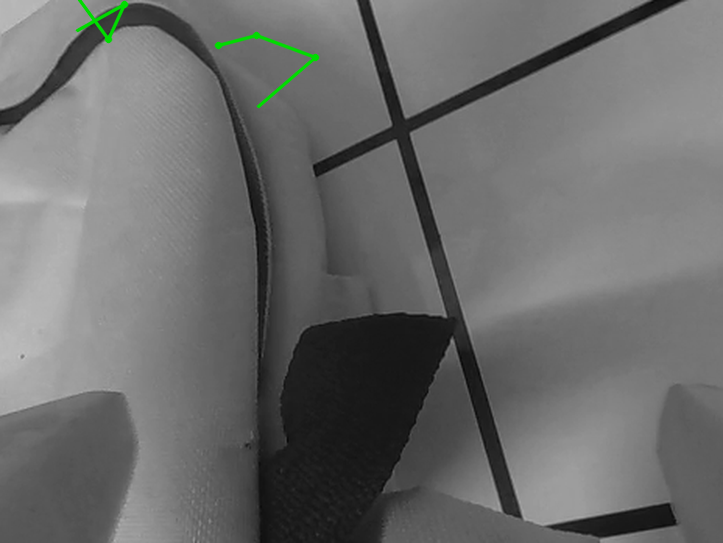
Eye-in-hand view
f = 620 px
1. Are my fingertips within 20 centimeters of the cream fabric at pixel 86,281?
yes
